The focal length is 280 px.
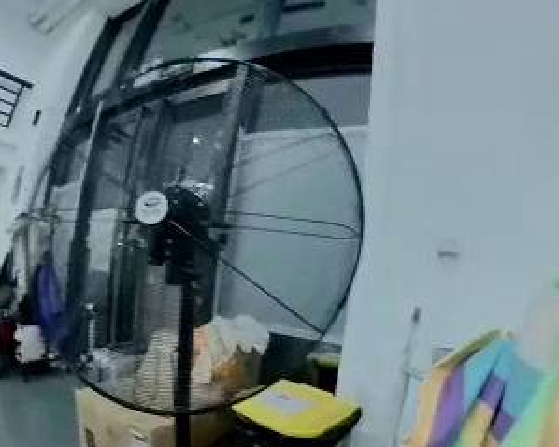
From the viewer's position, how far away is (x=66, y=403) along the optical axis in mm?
1544

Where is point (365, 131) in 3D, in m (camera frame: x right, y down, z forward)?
(0.481, -0.550, 1.671)

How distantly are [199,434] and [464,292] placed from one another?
3.858 feet

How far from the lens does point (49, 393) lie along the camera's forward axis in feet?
5.36

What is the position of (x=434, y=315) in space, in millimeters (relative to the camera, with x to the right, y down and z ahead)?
(603, 322, 955)

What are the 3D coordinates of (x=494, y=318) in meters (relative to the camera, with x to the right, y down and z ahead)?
(0.822, 0.306, 0.858)

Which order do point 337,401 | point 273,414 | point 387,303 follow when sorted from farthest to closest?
point 387,303 → point 337,401 → point 273,414

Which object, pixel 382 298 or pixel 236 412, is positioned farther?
pixel 382 298

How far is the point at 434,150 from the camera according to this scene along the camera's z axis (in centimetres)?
115.8

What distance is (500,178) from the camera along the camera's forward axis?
1015 mm

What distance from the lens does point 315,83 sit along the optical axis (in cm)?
201.9

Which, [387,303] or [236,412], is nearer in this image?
[236,412]

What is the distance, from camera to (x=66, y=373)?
2.10 metres

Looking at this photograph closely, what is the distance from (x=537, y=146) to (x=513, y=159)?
14.2 cm

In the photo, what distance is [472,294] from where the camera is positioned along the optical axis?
0.92 meters

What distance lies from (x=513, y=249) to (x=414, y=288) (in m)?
0.43

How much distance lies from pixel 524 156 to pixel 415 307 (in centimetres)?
81.2

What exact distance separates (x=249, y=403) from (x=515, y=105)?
66.20 inches

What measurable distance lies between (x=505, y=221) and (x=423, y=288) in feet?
1.44

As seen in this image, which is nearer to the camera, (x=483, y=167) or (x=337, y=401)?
(x=337, y=401)

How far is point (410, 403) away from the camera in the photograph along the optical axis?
31.16 inches

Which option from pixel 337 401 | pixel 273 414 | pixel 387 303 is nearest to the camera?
pixel 273 414

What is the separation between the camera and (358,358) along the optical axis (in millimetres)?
1006
